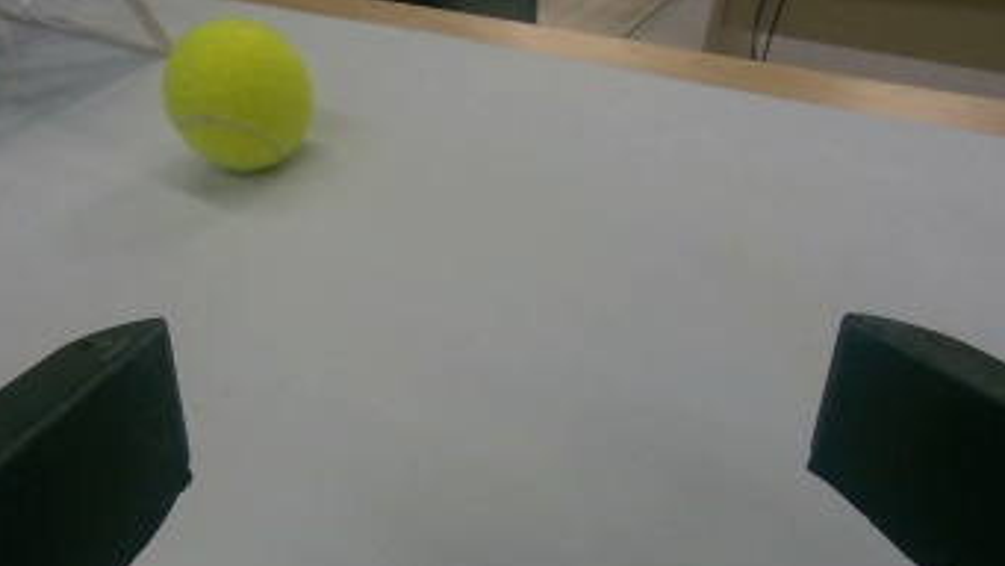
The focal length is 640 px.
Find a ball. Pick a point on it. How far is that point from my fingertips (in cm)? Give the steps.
Where the fingertips would meet: pixel (503, 387), depth: about 11.2 cm
Ball: pixel (240, 95), depth: about 27.7 cm
Forward = object depth - fingertip depth = 27.7 - 11.2 = 16.5 cm
Right of the fingertips: about -10.1 cm
Down from the fingertips: about -11.7 cm
Distance = sqrt(forward^2 + right^2 + down^2) = sqrt(16.5^2 + (-10.1)^2 + (-11.7)^2) = 22.6 cm
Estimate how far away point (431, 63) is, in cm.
40.5
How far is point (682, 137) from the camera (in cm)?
32.4
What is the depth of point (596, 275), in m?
0.250
